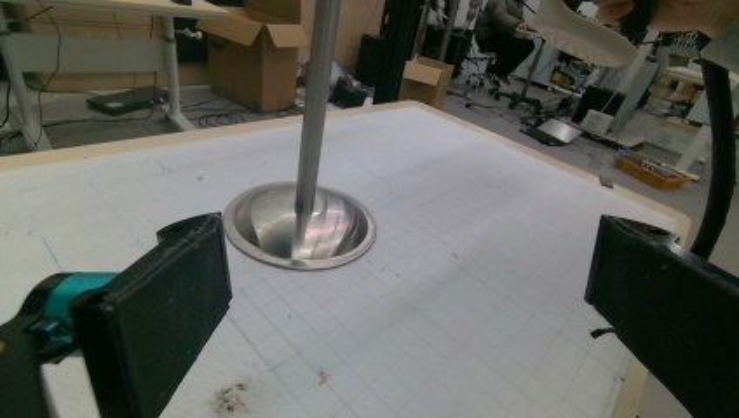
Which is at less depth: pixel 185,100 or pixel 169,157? pixel 169,157
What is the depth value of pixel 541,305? 13.3 inches
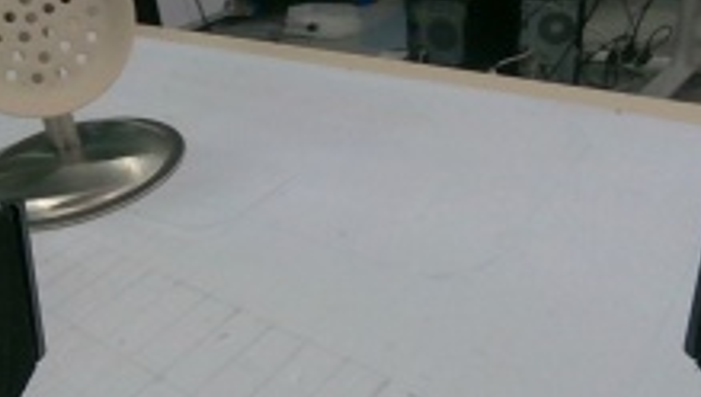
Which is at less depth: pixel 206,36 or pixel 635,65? pixel 206,36
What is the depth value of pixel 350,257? 13.1 inches
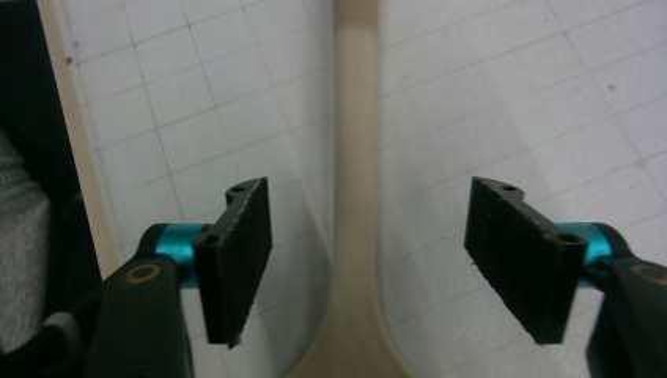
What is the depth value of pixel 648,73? 5.3 inches
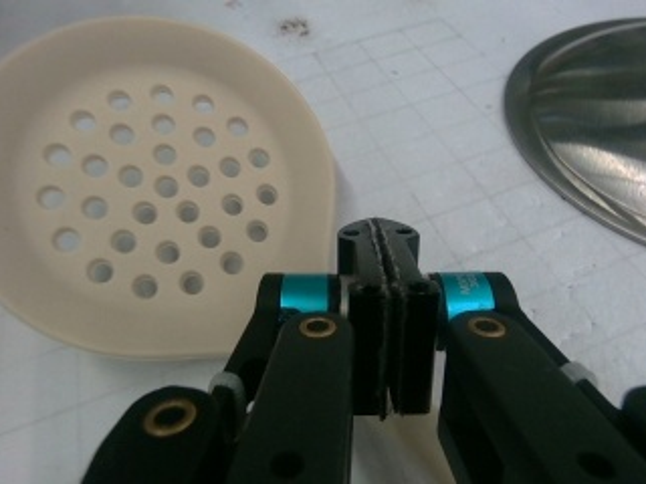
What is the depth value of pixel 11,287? 4.2 inches
